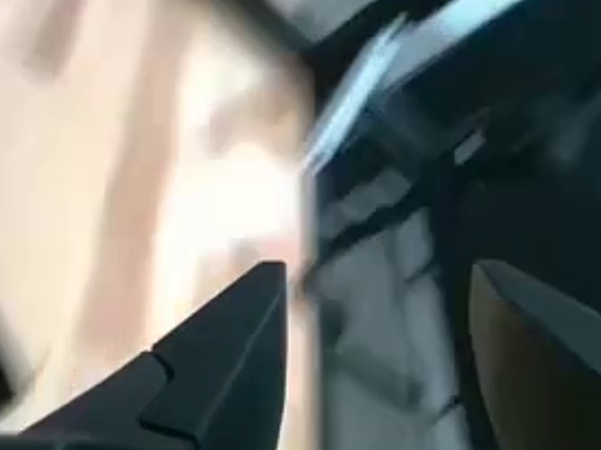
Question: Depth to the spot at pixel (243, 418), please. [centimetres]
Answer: From where the picture was taken, the spot at pixel (243, 418) is about 7.5 cm away.

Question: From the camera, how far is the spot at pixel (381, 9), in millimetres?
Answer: In camera coordinates, the spot at pixel (381, 9) has a depth of 623 mm.

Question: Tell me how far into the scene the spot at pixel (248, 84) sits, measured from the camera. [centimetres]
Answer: From the viewpoint of this photo, the spot at pixel (248, 84) is 60.4 cm away.

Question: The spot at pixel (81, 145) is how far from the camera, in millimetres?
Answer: The spot at pixel (81, 145) lies at roughly 416 mm from the camera.

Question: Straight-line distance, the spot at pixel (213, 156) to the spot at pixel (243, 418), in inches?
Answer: The segment joining the spot at pixel (213, 156) and the spot at pixel (243, 418) has a length of 17.6 in.

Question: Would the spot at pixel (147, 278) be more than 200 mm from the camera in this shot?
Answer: yes

